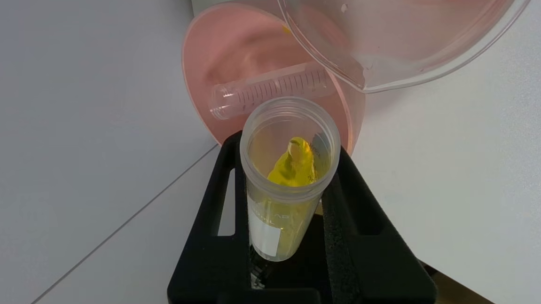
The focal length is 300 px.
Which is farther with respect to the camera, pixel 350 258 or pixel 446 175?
pixel 446 175

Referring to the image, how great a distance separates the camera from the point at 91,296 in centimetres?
35.9

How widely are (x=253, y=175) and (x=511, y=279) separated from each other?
0.30 m

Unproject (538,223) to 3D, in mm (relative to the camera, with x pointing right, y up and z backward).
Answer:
(195, -52, -228)

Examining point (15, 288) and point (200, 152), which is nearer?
point (15, 288)

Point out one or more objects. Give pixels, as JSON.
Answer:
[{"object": "empty clear tube", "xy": [268, 90]}]

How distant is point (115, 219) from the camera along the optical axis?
343 millimetres

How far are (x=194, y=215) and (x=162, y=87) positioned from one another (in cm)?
23.8

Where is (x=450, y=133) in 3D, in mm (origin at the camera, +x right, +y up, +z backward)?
(131, 13, -225)

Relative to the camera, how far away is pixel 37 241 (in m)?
0.27

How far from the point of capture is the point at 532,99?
183 millimetres

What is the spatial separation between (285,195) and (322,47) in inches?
2.54

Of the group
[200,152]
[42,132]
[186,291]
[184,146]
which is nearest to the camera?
[186,291]

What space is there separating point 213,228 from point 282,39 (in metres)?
0.20

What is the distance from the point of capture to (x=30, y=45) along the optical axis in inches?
7.96

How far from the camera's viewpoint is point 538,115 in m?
0.19

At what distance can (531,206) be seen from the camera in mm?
223

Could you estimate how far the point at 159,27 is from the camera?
282 mm
